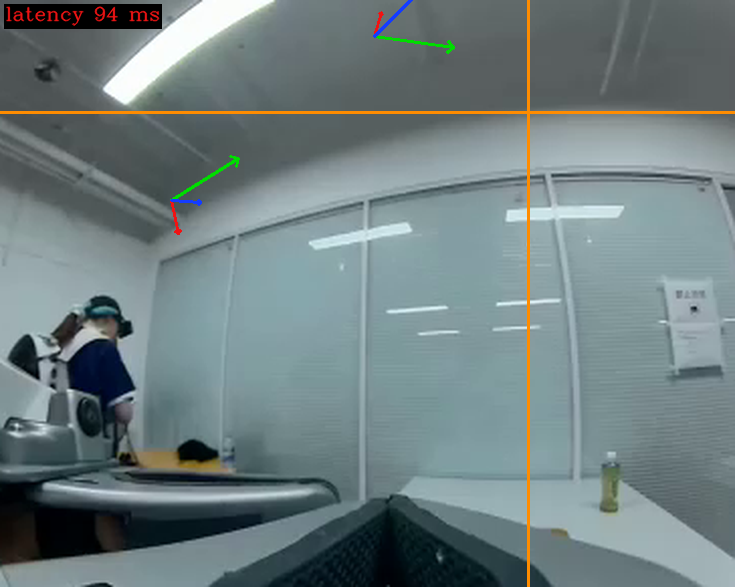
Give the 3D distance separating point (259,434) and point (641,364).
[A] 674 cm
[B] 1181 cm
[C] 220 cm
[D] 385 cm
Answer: [C]
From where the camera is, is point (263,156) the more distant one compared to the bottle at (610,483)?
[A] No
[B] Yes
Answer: [B]
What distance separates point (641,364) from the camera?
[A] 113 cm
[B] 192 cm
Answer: [A]
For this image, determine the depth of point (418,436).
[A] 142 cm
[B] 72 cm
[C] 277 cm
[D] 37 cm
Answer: [A]
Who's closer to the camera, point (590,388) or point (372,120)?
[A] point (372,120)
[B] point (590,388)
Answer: [B]
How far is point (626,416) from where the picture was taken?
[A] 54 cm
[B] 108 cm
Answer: [B]
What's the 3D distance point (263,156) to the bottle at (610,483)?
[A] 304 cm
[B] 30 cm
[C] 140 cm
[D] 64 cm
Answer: [A]
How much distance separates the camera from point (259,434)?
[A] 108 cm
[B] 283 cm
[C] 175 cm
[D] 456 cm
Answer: [C]
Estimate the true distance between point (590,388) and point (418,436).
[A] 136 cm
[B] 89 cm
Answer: [B]
